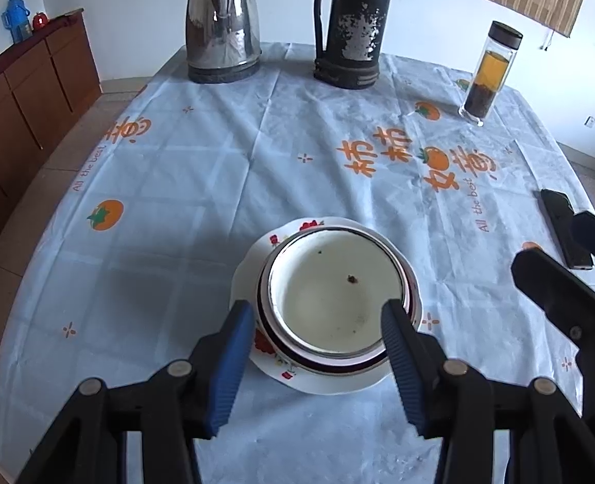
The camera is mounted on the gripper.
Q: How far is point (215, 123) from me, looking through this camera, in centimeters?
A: 48.8 centimeters
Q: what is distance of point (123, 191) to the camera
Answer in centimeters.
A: 40.2 centimeters
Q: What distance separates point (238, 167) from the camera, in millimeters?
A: 430 millimeters
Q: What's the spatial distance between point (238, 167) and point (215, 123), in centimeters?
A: 12.4 centimeters
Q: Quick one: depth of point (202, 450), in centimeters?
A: 23.7 centimeters
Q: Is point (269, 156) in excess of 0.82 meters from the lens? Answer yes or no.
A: No
